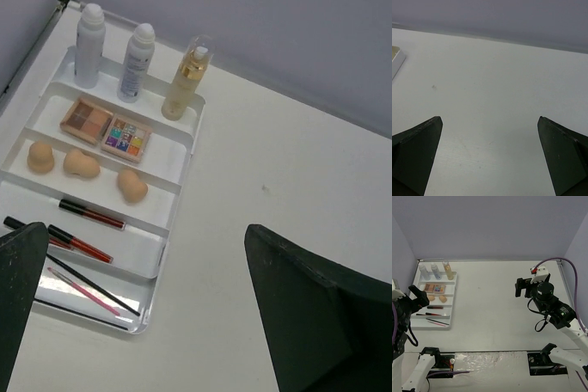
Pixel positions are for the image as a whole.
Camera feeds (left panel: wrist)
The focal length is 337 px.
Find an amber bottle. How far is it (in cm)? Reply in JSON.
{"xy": [184, 79], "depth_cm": 54.1}
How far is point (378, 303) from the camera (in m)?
0.06
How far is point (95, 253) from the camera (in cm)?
48.2
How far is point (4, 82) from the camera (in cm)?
58.6
